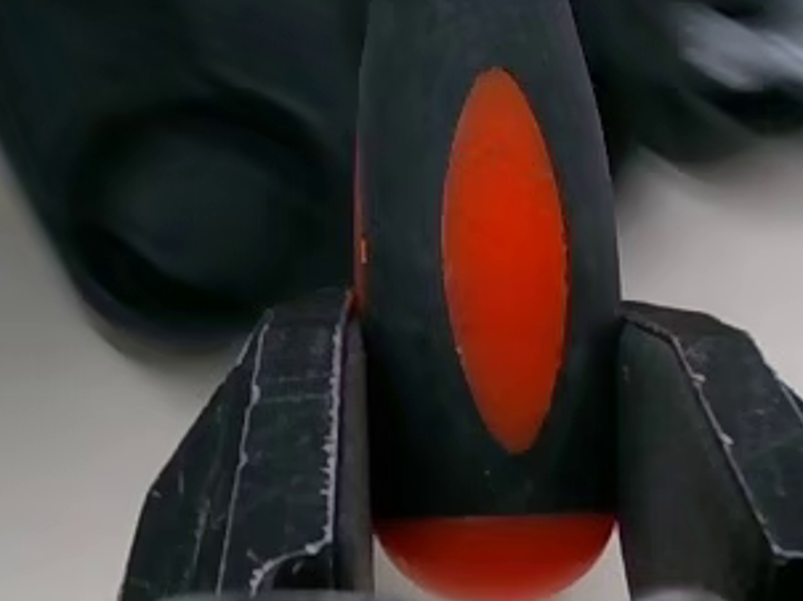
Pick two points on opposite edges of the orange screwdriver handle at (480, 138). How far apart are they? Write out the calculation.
Physical span: about 2.3 cm
Edge pixels: (360, 138), (602, 138)
Apparent span = 602 - 360 = 242 px
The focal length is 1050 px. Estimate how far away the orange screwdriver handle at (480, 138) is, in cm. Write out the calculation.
Depth = focal length * physical span / apparent span = 1050 * 2.3 / 242 = 10.0 cm
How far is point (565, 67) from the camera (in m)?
0.101
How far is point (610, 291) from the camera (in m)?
0.097
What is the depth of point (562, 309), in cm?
9.4
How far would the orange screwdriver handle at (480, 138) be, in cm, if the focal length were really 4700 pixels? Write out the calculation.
Depth = focal length * physical span / apparent span = 4700 * 2.3 / 242 = 44.7 cm
